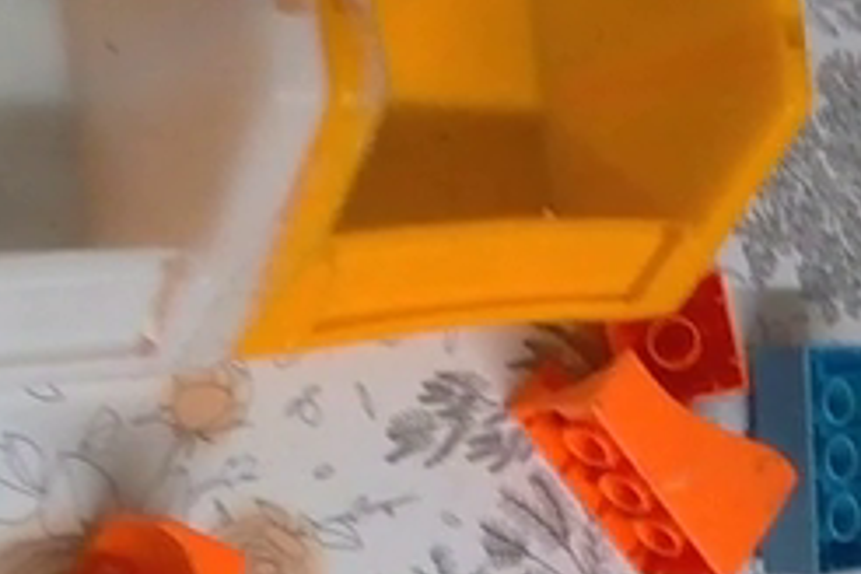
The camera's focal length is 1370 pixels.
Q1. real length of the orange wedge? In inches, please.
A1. 2.8 in

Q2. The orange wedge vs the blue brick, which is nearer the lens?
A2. the orange wedge

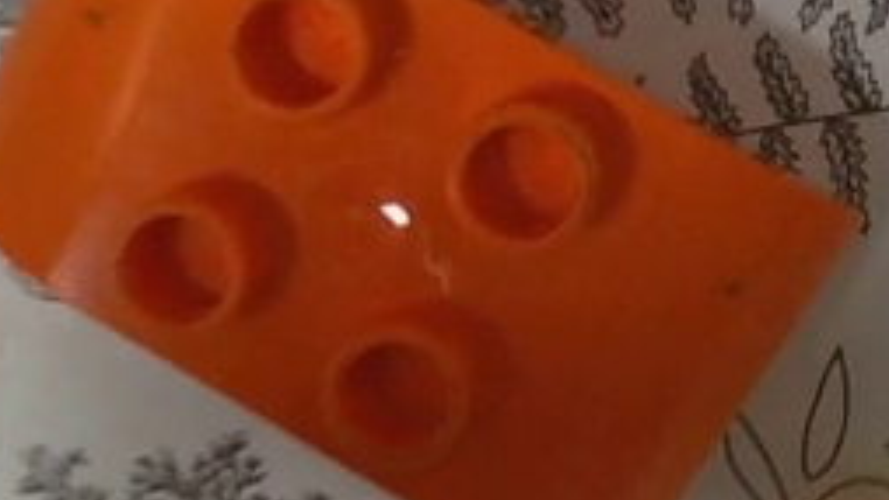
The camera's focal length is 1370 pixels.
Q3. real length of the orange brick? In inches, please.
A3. 2.3 in

